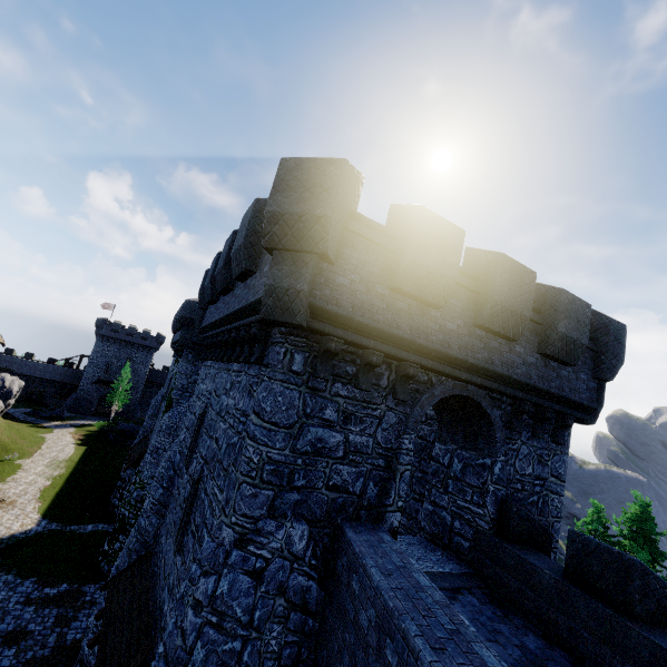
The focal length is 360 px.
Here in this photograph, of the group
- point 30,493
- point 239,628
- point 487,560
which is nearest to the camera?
point 239,628

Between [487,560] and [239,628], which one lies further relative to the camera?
[487,560]

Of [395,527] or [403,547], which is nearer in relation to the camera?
[395,527]

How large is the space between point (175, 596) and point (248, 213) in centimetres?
914

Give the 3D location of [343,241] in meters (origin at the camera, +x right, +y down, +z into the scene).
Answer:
(0.20, -1.83, 7.01)

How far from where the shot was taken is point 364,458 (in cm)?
754

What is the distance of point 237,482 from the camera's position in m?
6.69

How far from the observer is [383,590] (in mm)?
4834

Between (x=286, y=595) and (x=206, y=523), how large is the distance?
8.23ft

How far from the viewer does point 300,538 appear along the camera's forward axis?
654 centimetres

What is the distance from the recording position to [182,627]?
19.8 feet

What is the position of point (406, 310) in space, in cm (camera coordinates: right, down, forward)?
(158, -51, 766)

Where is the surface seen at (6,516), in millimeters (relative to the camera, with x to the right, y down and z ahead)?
(-21610, 12033, 23442)

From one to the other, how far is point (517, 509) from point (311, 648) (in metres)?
5.48

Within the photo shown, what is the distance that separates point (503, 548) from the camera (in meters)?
8.21

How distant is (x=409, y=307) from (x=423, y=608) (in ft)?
16.9

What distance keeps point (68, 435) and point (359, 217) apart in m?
55.0

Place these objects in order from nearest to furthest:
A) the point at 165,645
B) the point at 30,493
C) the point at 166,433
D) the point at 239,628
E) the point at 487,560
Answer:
the point at 239,628 < the point at 165,645 < the point at 487,560 < the point at 166,433 < the point at 30,493

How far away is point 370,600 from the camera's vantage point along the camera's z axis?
5.08 meters

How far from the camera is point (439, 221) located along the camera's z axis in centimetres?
752

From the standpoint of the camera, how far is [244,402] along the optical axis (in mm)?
7881

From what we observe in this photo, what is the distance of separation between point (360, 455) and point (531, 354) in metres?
5.51
